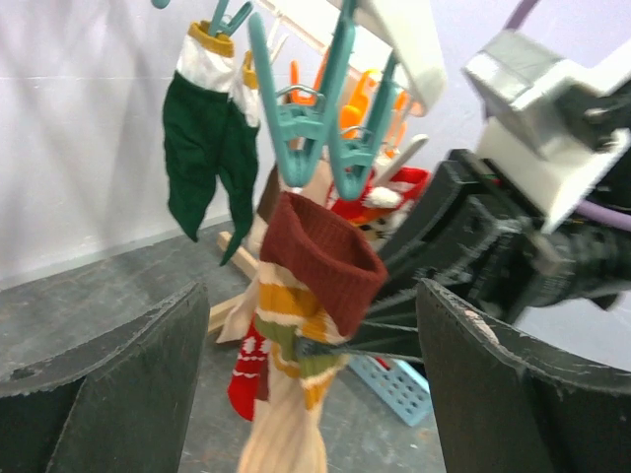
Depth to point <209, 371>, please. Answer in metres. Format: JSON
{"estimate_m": 0.490}
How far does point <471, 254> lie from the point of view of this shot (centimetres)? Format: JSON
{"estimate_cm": 18.4}
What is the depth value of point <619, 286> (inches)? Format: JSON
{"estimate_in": 8.4}
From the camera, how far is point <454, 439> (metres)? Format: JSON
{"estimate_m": 0.111}
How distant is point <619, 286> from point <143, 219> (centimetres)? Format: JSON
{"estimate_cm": 57.5}
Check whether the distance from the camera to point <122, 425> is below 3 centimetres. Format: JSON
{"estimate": false}
